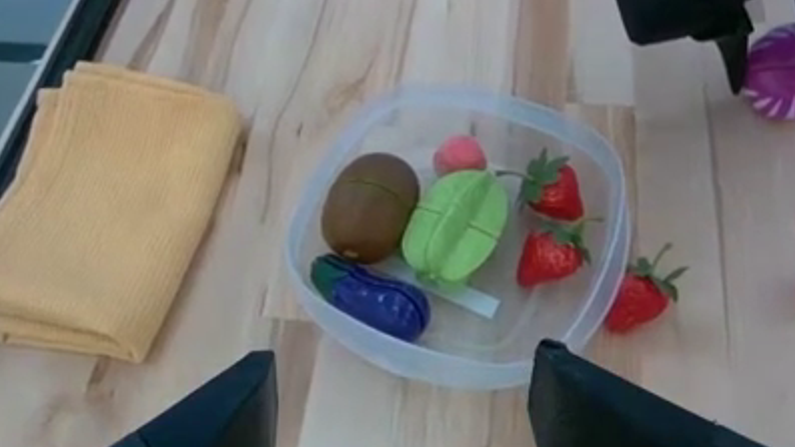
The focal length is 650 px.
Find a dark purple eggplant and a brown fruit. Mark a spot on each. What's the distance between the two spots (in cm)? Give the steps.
Dark purple eggplant: at (375, 297), depth ≈ 34.2 cm
Brown fruit: at (375, 193), depth ≈ 35.3 cm
Gap across the image ≈ 5.6 cm
Depth gap = 35.3 − 34.2 = 1.1 cm
Total distance = √(gap across the image² + depth gap²) = √(5.6² + 1.1²) = 5.7 cm
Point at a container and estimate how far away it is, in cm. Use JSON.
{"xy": [517, 129], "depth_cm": 38.4}
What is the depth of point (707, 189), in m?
0.388
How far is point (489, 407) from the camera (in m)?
0.344
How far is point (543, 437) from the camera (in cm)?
9.8
